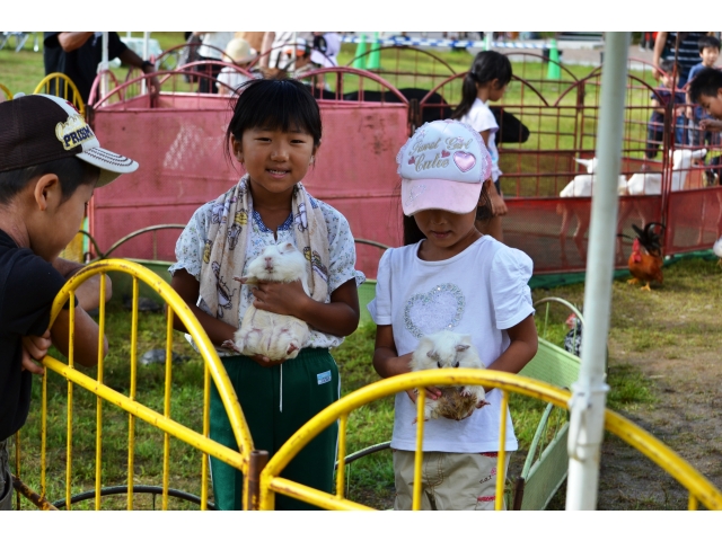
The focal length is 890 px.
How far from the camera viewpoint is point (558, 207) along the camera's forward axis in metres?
7.20

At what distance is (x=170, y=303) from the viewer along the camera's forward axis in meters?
1.92

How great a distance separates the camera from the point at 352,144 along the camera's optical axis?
20.7 ft

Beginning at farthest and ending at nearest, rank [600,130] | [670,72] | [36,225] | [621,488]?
[670,72]
[621,488]
[36,225]
[600,130]

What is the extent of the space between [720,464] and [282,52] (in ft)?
25.1

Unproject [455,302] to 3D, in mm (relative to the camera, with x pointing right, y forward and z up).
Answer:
(250, 2359, -85)

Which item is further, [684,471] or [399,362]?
[399,362]

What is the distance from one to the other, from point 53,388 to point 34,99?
3.14m

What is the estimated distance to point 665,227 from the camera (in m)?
7.77

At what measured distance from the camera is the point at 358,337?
5.95 metres

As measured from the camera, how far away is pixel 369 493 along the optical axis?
3.92 metres

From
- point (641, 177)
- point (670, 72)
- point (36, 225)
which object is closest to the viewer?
point (36, 225)

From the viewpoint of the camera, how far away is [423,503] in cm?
240

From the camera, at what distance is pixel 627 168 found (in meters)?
8.47

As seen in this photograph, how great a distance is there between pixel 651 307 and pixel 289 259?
5.26m

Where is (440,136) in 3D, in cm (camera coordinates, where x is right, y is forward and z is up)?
(21, 235, 35)

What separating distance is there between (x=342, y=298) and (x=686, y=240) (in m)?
6.32

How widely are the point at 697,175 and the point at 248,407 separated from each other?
698 cm

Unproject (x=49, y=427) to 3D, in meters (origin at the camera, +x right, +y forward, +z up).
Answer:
(-1.57, 4.46, -0.79)

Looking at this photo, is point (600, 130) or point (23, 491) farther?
point (23, 491)

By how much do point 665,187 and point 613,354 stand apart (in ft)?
8.13

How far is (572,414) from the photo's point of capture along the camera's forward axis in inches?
52.8

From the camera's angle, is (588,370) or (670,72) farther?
(670,72)
